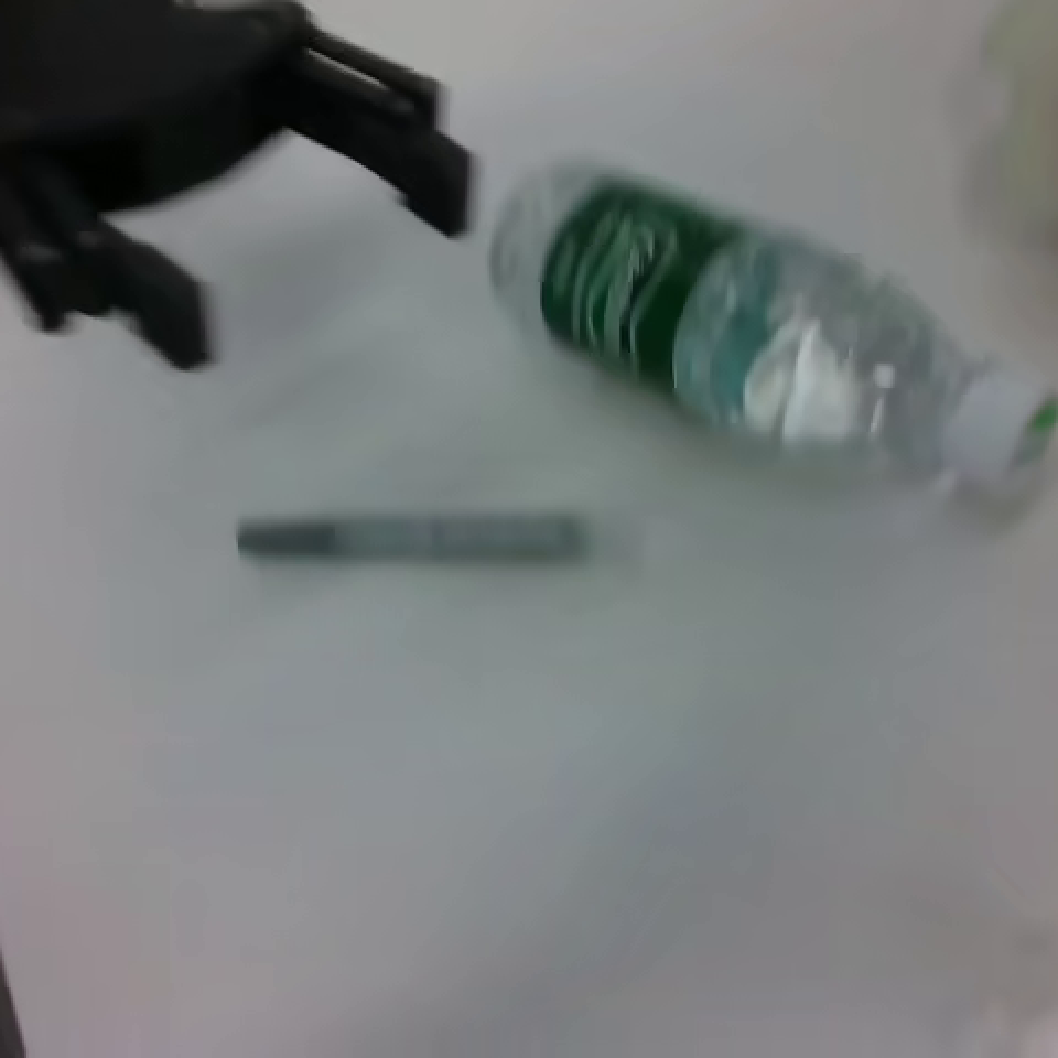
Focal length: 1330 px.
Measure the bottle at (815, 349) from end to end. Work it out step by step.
True size ≈ 18.1 cm
Endpoints: (493, 239), (1052, 431)
Size in the image = √((1052 − 493)² + (431 − 239)²) = 591 px
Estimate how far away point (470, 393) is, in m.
0.45
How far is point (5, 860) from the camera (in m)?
0.39
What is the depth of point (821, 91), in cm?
50.1
